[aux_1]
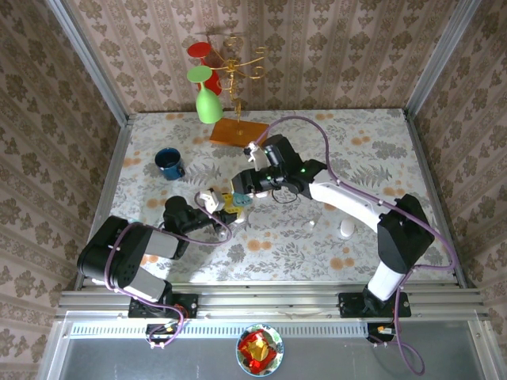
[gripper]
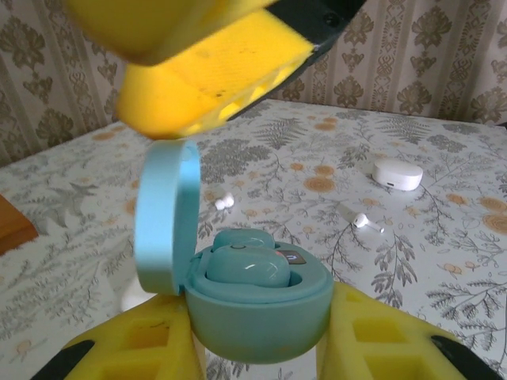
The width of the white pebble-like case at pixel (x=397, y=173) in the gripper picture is 4 cm.
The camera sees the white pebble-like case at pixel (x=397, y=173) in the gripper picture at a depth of 38 cm.
